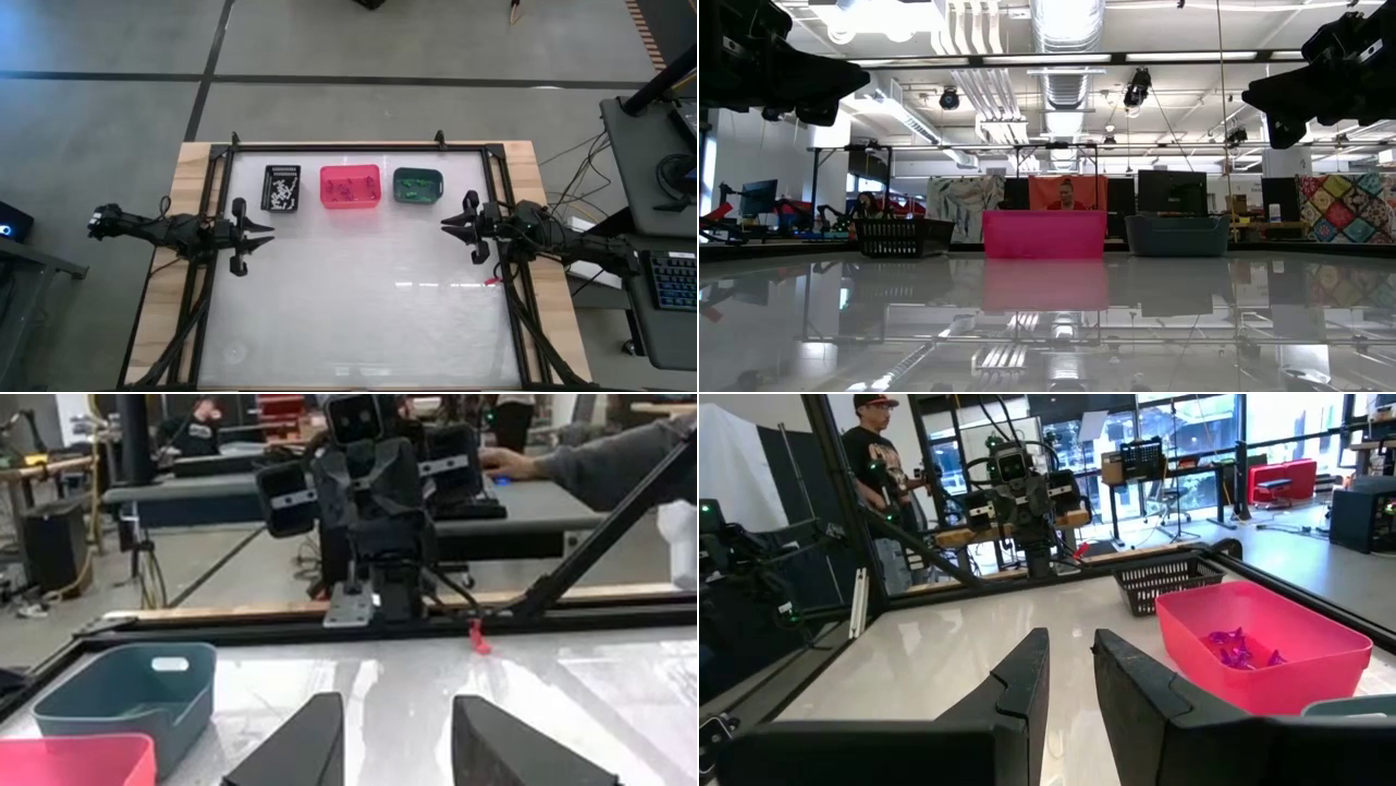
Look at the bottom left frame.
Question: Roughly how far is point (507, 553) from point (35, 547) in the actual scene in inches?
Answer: roughly 150.7 inches

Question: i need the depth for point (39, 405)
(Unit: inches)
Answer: roughly 203.2 inches

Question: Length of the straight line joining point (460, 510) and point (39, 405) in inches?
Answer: roughly 194.7 inches

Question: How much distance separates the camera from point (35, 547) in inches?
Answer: roughly 166.0 inches

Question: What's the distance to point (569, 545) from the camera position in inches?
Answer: roughly 41.8 inches

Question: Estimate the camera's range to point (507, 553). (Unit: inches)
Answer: roughly 41.9 inches

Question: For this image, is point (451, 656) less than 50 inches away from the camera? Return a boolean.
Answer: true

